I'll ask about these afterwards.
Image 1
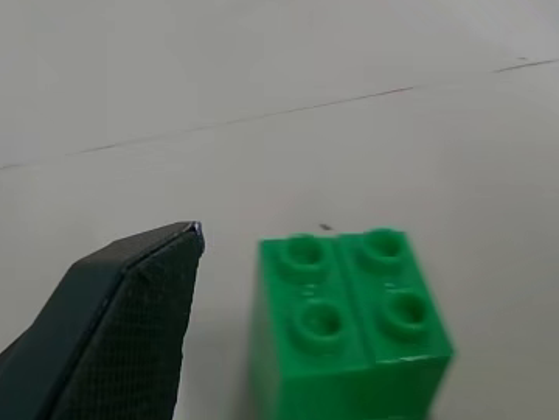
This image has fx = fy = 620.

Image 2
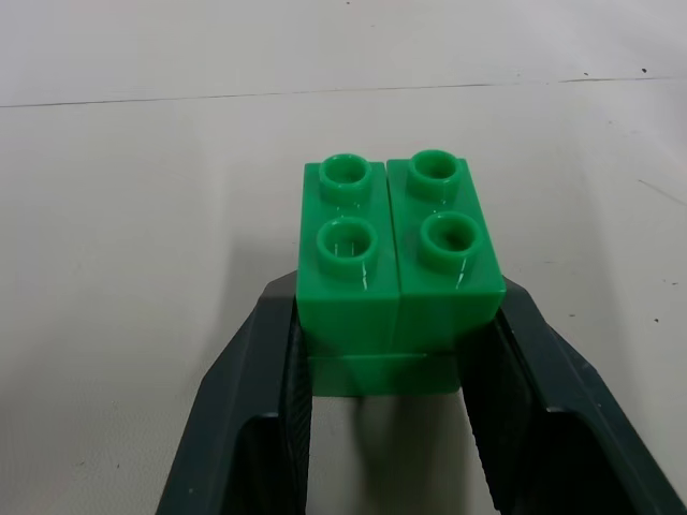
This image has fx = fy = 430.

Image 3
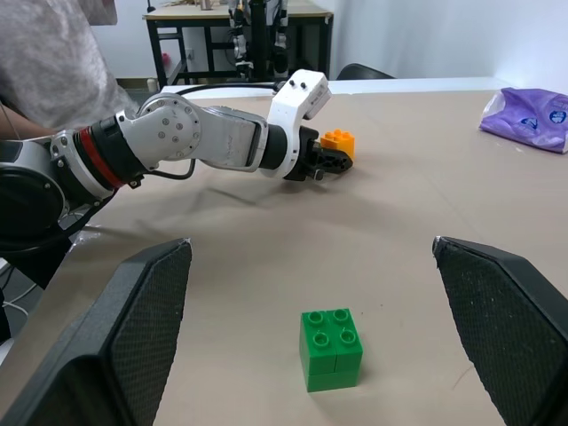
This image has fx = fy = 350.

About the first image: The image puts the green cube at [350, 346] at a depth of 115 mm.
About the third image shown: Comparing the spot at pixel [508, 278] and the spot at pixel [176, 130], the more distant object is the spot at pixel [176, 130].
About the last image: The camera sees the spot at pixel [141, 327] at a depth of 61 mm.
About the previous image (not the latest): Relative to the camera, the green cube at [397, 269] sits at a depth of 70 mm.
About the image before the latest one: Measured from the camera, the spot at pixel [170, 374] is 95 mm away.
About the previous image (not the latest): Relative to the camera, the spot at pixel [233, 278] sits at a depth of 112 mm.
